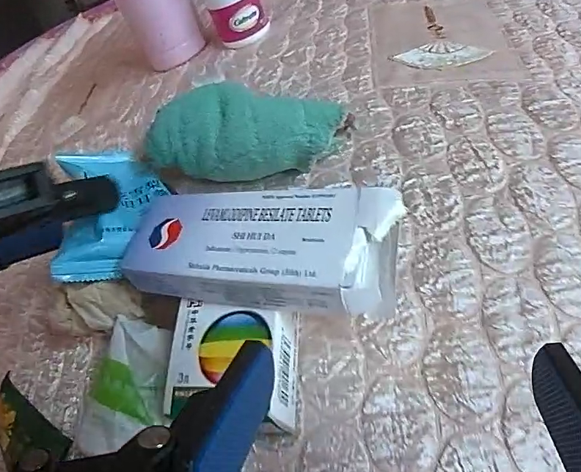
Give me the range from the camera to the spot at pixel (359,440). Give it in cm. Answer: 16.5cm
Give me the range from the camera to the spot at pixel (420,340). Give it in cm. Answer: 18.0cm
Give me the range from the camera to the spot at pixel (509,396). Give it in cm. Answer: 15.0cm
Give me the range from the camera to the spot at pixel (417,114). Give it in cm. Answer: 26.1cm
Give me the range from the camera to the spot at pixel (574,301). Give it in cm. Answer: 16.0cm
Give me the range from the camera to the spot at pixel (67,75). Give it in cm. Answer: 57.0cm
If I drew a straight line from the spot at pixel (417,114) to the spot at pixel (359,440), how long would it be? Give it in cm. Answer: 19.1cm
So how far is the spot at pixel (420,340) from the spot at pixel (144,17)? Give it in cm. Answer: 37.5cm
